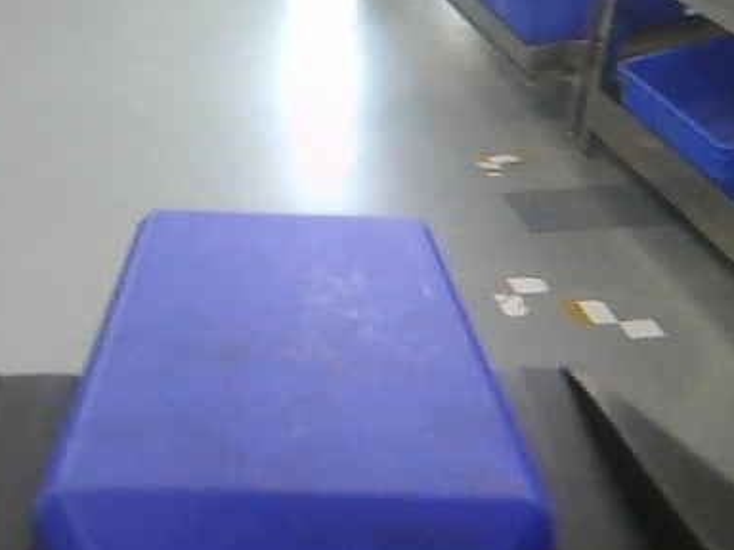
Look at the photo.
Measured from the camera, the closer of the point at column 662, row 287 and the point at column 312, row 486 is the point at column 312, row 486.
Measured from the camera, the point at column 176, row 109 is two hundred thirty-nine centimetres away.
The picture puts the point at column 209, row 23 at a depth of two hundred ninety centimetres.
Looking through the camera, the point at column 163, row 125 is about two hundred thirty-two centimetres away.
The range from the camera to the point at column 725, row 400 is one hundred sixty-two centimetres.
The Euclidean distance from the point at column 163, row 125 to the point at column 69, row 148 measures twenty-four centimetres.
